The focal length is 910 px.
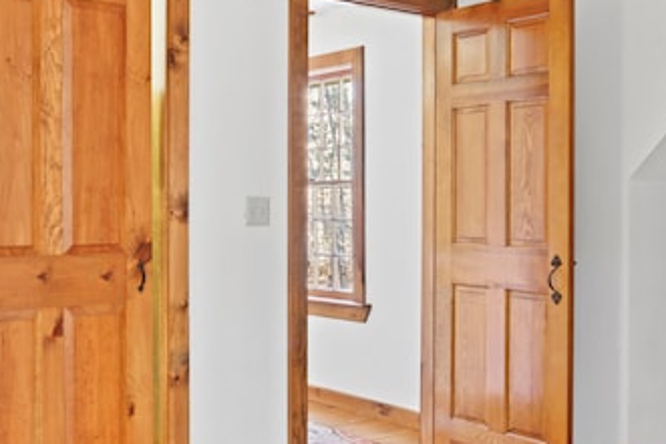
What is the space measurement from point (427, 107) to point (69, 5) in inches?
70.2

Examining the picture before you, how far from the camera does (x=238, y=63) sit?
3538mm

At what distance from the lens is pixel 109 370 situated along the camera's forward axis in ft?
10.7

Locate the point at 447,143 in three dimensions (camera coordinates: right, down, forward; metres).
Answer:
(0.52, -0.36, 4.16)

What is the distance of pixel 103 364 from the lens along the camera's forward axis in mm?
3255

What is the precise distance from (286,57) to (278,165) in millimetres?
442

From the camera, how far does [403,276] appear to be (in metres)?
5.06

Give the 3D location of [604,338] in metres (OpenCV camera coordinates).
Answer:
(1.18, 0.51, 3.98)

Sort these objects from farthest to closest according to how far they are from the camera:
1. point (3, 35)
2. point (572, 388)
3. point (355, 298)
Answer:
1. point (355, 298)
2. point (572, 388)
3. point (3, 35)

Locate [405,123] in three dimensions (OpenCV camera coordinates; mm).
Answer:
(399, -546, 5037)

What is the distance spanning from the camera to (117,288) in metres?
3.27

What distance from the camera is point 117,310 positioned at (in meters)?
3.27

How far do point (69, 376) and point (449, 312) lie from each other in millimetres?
1763

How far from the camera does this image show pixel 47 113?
3.11 metres

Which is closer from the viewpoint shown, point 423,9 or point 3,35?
point 3,35

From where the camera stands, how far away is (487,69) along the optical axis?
3980 mm

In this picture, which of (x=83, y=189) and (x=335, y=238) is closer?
(x=83, y=189)

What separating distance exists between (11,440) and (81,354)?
37 centimetres

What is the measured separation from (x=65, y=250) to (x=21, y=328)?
1.00 feet

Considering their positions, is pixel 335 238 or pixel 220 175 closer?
pixel 220 175

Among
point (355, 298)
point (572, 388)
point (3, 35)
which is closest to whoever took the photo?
point (3, 35)

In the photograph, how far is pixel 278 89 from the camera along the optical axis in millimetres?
3646

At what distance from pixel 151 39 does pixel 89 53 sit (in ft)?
0.89
